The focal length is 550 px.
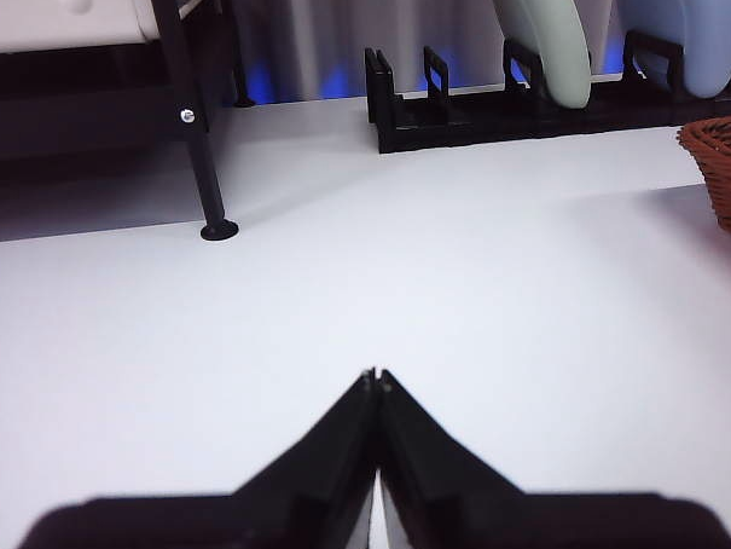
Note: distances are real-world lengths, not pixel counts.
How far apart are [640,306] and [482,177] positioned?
213 millimetres

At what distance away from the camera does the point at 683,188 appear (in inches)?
17.92

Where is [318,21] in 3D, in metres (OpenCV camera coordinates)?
(-0.060, -0.324, 0.708)

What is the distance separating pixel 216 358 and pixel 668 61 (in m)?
0.546

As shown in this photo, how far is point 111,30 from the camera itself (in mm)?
348

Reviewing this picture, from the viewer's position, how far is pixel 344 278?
37.1 centimetres

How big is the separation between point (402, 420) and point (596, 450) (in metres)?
0.178

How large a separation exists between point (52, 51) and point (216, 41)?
6.65 inches

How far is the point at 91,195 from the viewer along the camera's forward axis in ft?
1.682

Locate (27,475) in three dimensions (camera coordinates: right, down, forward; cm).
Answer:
(-15.3, 9.1, 25.1)

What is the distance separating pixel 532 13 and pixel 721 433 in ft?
1.320

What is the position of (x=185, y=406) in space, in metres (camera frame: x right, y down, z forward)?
(-0.091, 0.067, 0.281)

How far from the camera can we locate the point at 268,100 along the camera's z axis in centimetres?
76.4

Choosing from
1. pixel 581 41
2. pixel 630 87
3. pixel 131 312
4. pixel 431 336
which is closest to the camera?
pixel 431 336

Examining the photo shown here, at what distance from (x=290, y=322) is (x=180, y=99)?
165mm

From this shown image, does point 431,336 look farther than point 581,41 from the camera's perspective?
No

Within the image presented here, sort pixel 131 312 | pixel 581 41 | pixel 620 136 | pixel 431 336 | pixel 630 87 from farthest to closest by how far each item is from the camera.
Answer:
pixel 630 87 → pixel 620 136 → pixel 581 41 → pixel 131 312 → pixel 431 336

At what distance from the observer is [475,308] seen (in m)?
0.333

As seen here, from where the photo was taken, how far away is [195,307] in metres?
0.352

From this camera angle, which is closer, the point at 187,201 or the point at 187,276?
the point at 187,276

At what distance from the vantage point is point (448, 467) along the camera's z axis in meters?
0.085

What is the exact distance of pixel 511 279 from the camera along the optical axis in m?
0.358

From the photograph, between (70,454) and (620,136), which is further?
(620,136)
